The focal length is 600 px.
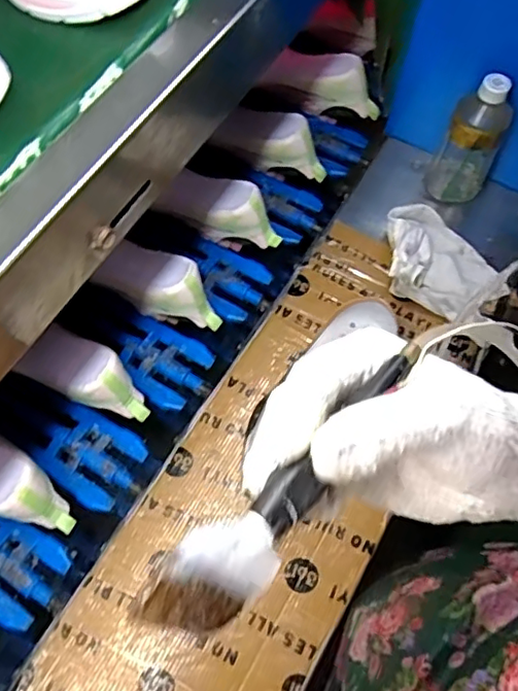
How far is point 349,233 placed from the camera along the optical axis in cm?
77.9

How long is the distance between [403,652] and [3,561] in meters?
0.413

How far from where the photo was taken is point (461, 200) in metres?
0.795

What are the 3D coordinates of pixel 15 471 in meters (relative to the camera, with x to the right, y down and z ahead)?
(-0.247, 0.127, 0.608)

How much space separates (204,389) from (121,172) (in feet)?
0.986

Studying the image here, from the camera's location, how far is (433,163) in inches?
32.43

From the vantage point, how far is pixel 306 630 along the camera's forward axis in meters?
0.600

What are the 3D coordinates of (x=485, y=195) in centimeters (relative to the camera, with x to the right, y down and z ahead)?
(30.1, -20.1, 80.2)

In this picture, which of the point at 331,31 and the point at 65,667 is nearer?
the point at 65,667

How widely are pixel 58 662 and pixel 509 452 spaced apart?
1.660 feet

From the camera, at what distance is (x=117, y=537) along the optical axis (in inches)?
24.86

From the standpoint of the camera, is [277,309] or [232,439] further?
[277,309]

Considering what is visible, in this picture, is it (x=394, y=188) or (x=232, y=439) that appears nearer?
(x=232, y=439)

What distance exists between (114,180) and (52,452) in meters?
0.346

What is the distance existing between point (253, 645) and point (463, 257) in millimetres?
503

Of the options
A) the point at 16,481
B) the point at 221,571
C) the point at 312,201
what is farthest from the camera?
the point at 312,201

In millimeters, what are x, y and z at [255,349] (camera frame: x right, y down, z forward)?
(-4, 4, 720)

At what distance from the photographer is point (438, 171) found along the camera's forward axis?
0.817 metres

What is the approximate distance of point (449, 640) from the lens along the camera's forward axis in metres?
0.459

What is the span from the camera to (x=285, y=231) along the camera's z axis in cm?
81.4

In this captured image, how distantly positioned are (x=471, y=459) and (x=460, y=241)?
1.861 feet

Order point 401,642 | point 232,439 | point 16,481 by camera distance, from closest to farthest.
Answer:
point 401,642 → point 16,481 → point 232,439

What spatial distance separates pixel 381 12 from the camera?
0.775 metres
